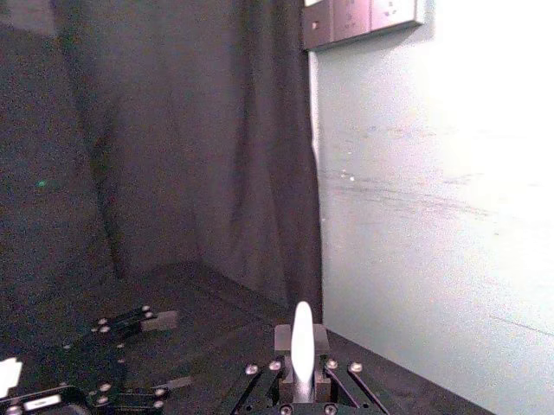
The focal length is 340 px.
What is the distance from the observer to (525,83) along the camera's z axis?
52.3 centimetres

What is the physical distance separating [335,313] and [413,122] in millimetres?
534

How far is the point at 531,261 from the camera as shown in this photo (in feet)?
1.856

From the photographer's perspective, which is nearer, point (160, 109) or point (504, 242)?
point (504, 242)

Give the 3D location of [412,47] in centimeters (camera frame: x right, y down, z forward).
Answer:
(25.5, -30.0, 63.3)

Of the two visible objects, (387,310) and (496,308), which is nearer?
(496,308)

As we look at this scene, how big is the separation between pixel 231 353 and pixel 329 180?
499mm

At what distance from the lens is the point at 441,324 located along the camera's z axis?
704mm

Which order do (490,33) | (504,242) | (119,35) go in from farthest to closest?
(119,35) > (504,242) > (490,33)

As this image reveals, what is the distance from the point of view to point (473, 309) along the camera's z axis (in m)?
0.652

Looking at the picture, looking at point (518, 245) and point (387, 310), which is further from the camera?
point (387, 310)

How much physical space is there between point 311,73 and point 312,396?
777mm

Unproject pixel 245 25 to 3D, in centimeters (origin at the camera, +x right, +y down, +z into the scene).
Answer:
(-6.7, -39.6, 73.4)

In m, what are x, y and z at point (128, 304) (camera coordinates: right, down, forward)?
(-0.279, 0.183, 0.639)

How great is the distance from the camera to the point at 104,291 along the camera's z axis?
0.694 meters

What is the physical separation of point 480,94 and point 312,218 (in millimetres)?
435

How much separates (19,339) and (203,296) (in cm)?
31.2

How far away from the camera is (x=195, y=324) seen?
0.554 meters

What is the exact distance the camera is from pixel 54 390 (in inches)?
10.41

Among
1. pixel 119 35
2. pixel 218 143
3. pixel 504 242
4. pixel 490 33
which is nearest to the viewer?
pixel 490 33

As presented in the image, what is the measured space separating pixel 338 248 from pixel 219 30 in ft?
1.882

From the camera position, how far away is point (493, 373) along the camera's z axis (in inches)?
25.53

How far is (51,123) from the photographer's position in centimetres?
60.5
